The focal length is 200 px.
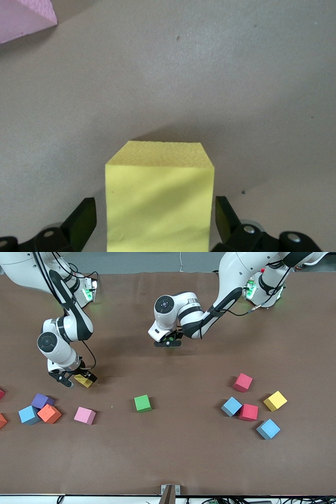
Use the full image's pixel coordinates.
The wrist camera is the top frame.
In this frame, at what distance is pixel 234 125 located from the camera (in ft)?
0.542

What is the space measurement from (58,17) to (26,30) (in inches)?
0.99

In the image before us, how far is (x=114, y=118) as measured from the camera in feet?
0.546

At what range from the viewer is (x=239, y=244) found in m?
0.093

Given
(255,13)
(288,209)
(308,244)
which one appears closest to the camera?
(308,244)

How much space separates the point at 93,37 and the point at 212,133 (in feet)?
0.396

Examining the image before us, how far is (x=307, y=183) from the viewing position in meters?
0.172

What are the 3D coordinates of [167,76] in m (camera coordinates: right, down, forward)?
(-0.002, -0.040, 0.161)

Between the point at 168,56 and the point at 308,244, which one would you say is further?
the point at 168,56

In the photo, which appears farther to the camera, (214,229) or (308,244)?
(214,229)

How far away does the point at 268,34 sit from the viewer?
0.154m

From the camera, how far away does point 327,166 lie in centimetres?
16.9

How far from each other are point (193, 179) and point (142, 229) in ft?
0.131

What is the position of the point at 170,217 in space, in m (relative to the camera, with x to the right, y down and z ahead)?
(0.001, 0.049, 0.109)

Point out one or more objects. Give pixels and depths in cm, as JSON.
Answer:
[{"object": "yellow block", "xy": [160, 195], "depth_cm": 10.7}]

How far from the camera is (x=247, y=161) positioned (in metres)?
0.170

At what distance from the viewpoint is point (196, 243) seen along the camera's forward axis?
0.111m

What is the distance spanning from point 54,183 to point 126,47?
0.131 meters
